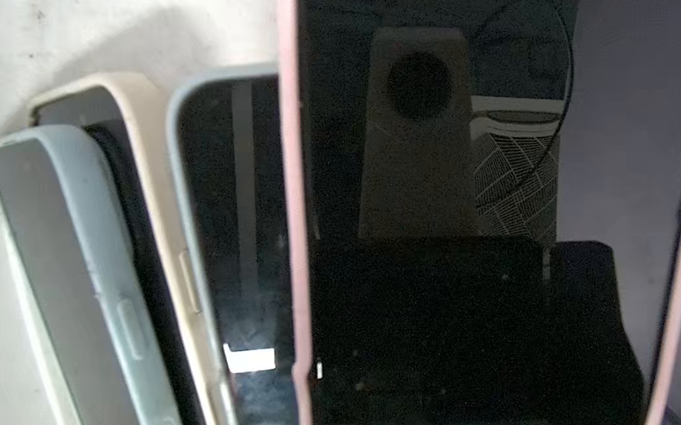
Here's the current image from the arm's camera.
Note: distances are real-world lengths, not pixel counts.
The point at (x=33, y=100) lies at a distance from the point at (x=148, y=23) of about 49 mm.
In camera coordinates, the point at (x=184, y=37) has a depth of 159 mm.
From the viewpoint of this photo, the point at (x=33, y=100) is 178 mm away.
Of the point at (x=81, y=213) and the point at (x=264, y=125), the more remote from the camera is the point at (x=81, y=213).
The range from the camera to the point at (x=233, y=406) is 133 mm.
